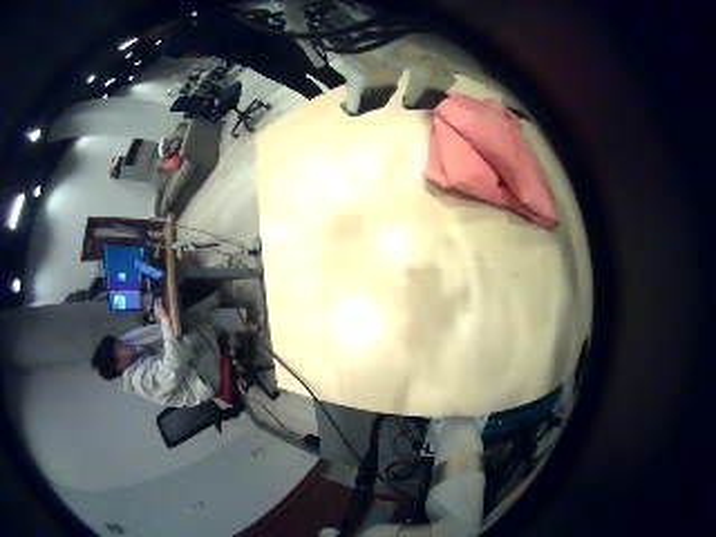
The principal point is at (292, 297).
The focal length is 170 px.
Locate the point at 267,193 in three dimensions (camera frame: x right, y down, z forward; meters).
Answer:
(-0.066, -0.271, 0.389)

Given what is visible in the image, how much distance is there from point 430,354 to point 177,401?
1287 millimetres

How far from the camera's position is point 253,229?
1.552 metres

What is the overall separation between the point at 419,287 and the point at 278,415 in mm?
1800

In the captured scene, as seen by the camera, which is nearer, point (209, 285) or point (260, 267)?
point (260, 267)

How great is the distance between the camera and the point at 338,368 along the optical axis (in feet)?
1.002

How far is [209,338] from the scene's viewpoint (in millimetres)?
1070

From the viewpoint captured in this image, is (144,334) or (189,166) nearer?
(144,334)

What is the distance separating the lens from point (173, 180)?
87.02 inches

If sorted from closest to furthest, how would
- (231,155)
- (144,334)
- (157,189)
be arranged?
(144,334) → (231,155) → (157,189)

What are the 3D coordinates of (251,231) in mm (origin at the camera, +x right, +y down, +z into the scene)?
(-410, -662, 1579)

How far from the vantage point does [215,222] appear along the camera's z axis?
2.048 m

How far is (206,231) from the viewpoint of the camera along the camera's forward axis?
2224mm

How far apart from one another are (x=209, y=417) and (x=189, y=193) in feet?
11.793

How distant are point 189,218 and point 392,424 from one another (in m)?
3.851

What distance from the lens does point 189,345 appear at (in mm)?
917

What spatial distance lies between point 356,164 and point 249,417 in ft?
7.945

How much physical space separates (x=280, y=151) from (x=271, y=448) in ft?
6.981

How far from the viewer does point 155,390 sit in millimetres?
691

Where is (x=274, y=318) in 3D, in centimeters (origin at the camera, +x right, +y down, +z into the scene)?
(-4.6, 5.1, 40.2)

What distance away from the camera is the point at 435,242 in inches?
7.58

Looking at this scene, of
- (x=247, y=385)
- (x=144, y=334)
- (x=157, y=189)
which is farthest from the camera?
(x=157, y=189)

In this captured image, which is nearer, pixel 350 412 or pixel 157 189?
pixel 350 412
